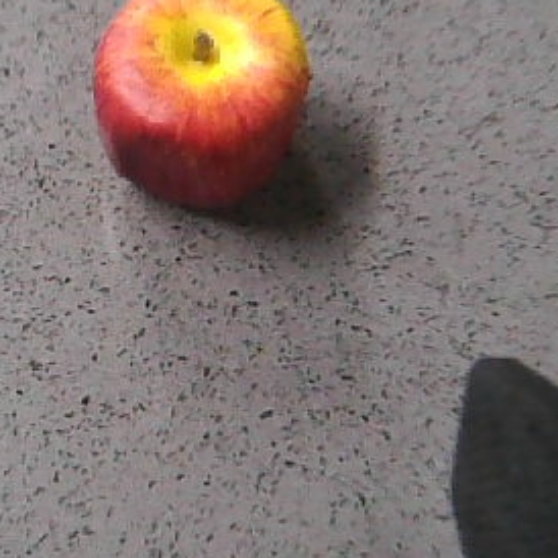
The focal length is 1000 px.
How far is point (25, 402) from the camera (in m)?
0.315
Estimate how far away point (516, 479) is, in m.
0.103
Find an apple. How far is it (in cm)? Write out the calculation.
Position in the image: (202, 60)
Edge pixels: (95, 54), (298, 121)
Size in the image = √((298 − 95)² + (121 − 54)²) = 214 px
Actual size ≈ 6.5 cm
Depth = focal length × actual size ÷ size in the image = 1000 × 6.5 ÷ 214 = 30.4 cm
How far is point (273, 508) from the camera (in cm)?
30.0
